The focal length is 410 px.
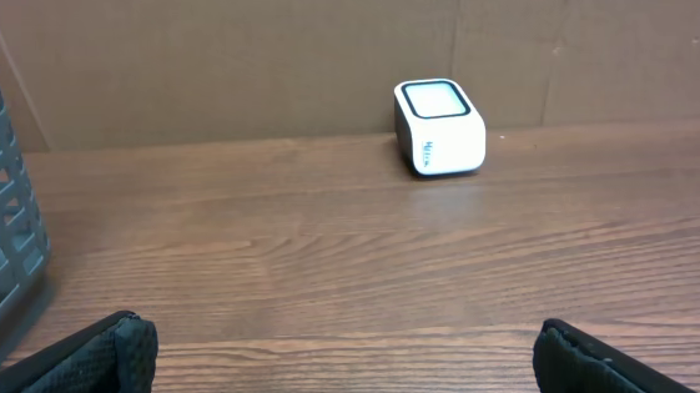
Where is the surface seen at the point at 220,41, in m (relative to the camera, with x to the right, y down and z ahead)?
(-0.183, -0.218, 0.563)

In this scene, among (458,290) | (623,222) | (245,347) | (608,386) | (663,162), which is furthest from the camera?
(663,162)

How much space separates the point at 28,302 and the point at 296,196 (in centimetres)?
26.7

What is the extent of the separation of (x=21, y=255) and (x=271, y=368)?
203 millimetres

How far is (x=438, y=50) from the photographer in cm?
56.7

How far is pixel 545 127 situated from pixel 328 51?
0.343 meters

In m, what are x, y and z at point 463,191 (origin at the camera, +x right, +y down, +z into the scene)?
(0.129, -0.006, 0.466)

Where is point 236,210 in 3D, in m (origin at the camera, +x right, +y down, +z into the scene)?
(-0.127, 0.015, 0.452)

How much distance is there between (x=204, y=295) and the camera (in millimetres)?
339

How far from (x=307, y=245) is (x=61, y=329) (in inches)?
8.26

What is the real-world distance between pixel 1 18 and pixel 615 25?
0.846 metres

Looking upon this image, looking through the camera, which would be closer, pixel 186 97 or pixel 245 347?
pixel 245 347

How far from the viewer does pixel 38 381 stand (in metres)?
0.064

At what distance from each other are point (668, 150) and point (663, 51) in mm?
152

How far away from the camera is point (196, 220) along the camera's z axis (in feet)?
1.435

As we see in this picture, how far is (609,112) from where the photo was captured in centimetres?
61.7

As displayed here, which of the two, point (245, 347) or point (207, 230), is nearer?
point (245, 347)

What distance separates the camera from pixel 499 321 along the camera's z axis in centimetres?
30.5

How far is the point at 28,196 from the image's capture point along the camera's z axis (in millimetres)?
298

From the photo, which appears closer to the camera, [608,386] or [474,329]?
[608,386]

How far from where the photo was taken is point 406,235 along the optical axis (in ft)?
1.314

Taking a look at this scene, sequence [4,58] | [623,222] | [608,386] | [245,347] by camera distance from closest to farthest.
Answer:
[608,386] → [245,347] → [623,222] → [4,58]

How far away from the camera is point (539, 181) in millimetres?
479
